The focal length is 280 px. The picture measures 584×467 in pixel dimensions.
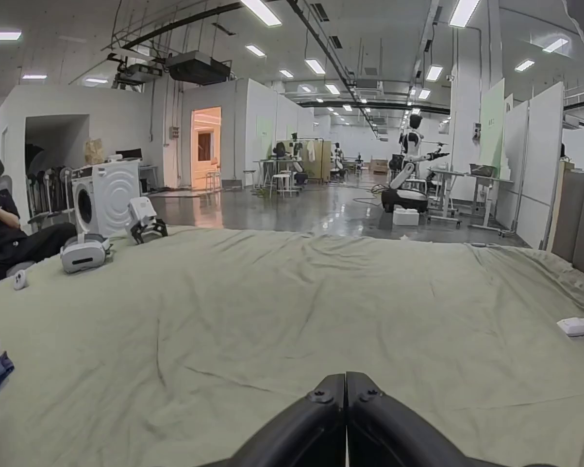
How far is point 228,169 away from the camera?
7188 mm

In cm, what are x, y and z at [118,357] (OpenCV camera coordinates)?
(-30.1, 19.3, 37.9)

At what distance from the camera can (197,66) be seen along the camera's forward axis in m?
5.93

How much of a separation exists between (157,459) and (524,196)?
362.0 cm

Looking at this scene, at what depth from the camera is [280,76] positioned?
23.317ft

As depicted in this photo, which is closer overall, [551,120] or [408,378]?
[408,378]

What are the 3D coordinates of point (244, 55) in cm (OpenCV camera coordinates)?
(-151.2, -486.7, 665.5)

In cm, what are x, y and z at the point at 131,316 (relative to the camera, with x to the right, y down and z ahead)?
(-33.9, 16.0, 50.1)

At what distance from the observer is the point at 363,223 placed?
3477mm

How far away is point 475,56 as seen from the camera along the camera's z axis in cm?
418.2

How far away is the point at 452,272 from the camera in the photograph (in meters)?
0.66

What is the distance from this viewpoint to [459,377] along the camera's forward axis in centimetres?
30.3

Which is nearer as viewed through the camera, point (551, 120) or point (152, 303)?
point (152, 303)

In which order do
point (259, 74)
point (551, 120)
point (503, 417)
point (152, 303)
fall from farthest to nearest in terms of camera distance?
point (259, 74), point (551, 120), point (152, 303), point (503, 417)

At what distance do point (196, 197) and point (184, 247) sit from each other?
18.170 ft

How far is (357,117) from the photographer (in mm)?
6647

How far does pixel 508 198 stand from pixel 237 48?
7.33m

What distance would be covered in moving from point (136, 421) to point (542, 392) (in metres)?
0.55

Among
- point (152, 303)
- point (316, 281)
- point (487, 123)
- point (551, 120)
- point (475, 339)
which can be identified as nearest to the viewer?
point (475, 339)

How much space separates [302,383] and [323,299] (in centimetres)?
24.2

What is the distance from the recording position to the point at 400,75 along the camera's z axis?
6.30 metres

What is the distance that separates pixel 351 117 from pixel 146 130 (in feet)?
18.55

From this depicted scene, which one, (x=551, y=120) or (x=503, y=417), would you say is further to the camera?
(x=551, y=120)
